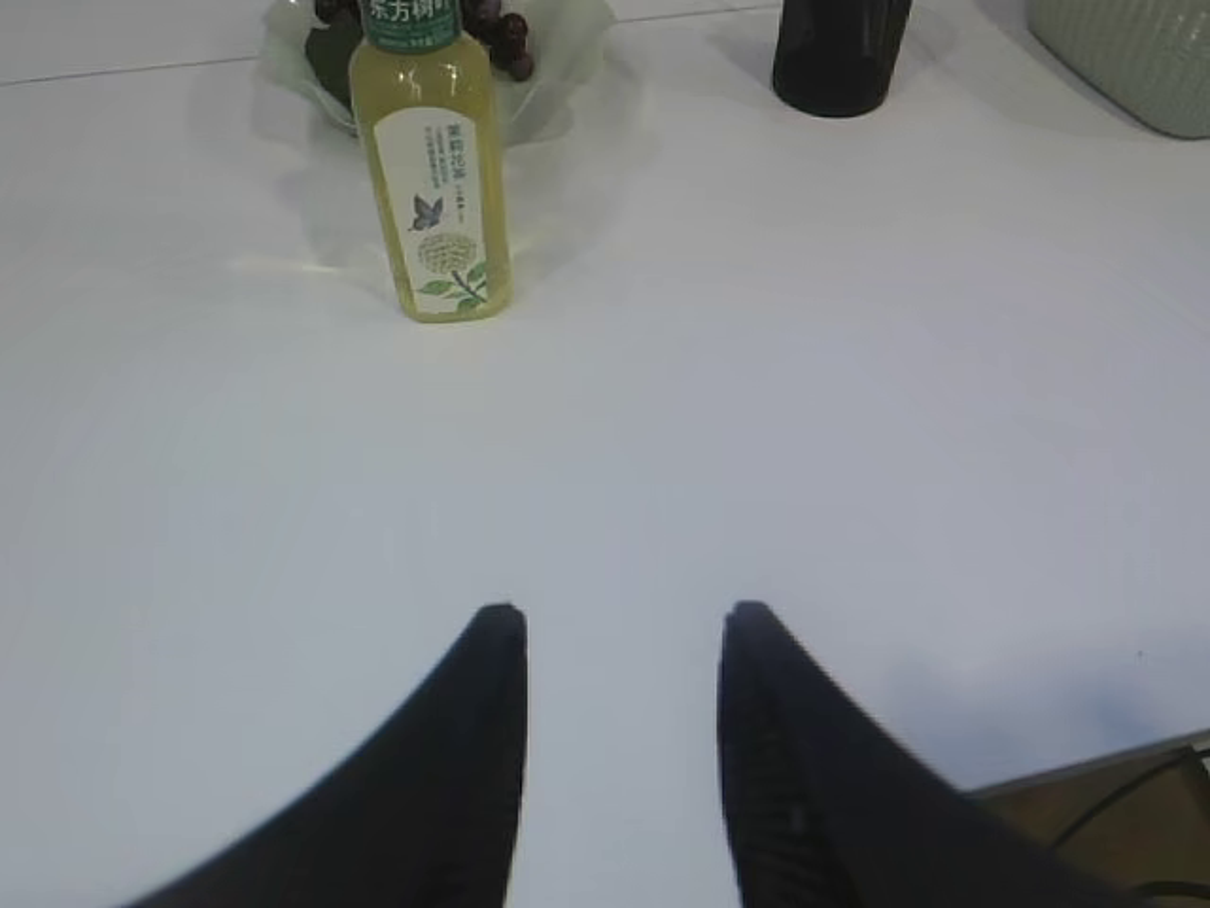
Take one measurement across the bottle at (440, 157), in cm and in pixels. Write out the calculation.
Physical size ≈ 6.0 cm
Edge pixels: (368, 166), (502, 150)
Apparent size = √((502 - 368)² + (166 - 150)²) = 135 px
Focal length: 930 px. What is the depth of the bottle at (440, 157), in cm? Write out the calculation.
Distance = focal length × physical size / apparent size = 930 × 6.0 / 135 = 41.3 cm
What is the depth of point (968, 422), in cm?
45.4
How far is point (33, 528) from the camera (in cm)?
40.9
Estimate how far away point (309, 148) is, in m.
0.589
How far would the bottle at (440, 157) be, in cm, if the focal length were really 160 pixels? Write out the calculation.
Distance = focal length × physical size / apparent size = 160 × 6.0 / 135 = 7.1 cm
